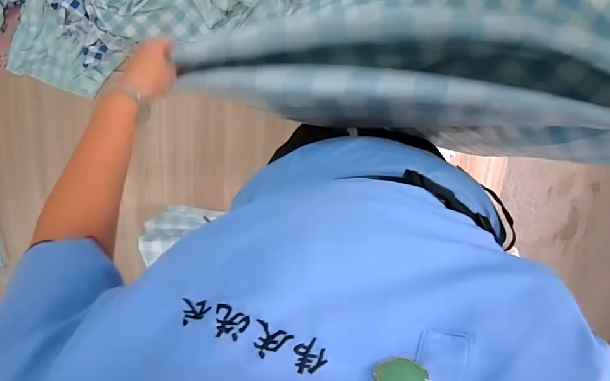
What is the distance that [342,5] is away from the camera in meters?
0.85

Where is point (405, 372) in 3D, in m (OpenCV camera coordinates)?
(0.045, 0.085, 0.162)

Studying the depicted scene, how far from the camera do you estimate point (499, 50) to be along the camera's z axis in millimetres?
443

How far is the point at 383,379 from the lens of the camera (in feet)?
0.52

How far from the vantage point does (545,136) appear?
54.8 cm

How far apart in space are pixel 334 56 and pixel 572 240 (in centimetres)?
169.7

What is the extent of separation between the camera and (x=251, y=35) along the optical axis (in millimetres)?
407

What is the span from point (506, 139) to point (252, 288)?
0.62 metres

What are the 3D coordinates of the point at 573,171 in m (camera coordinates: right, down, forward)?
(1.247, -0.079, 1.495)

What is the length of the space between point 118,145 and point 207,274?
26.4 centimetres

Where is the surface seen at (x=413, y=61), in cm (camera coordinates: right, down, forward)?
(16.3, -19.6, 55.2)

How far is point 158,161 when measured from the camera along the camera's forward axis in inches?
55.62

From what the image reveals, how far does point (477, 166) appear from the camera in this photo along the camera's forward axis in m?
1.28

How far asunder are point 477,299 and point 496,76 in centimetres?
40.9

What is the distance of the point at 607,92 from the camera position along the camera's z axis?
1.173 feet

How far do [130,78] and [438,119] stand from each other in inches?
16.29

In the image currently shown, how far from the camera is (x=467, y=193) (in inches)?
14.70
